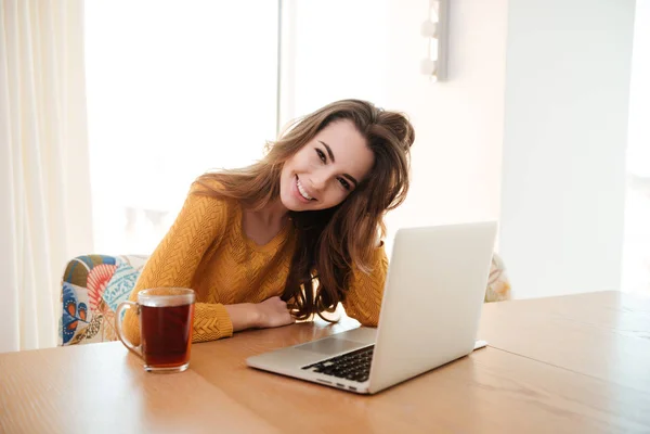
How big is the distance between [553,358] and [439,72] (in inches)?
72.4

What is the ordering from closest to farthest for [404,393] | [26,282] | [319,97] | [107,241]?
[404,393] < [26,282] < [107,241] < [319,97]

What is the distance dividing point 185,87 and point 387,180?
213cm

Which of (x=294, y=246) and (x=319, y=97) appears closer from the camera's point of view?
(x=294, y=246)

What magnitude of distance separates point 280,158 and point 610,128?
1.86 metres

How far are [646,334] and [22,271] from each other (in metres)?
2.10

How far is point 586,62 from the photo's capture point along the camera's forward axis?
8.59 ft

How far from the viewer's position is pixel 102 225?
292 cm

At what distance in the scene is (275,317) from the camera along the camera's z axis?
121 cm

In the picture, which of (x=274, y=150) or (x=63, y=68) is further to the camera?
(x=63, y=68)

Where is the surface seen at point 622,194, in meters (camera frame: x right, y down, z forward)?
(1.31, -0.10, 2.76)

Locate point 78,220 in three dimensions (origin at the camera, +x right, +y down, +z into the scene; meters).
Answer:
(-1.02, 0.02, 2.61)

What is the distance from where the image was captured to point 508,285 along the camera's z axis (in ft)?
5.88

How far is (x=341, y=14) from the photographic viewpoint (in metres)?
3.48

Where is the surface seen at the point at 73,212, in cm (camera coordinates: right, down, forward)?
(-104, -2, 259)

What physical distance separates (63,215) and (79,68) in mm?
600

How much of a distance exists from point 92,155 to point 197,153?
573 millimetres

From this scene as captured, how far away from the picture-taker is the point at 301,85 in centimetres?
365

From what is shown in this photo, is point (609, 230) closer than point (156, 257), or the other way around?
point (156, 257)

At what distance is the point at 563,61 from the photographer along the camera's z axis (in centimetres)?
256

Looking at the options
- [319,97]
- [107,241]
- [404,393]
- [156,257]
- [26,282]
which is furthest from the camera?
[319,97]

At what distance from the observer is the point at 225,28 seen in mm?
3400

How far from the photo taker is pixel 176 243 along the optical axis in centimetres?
124
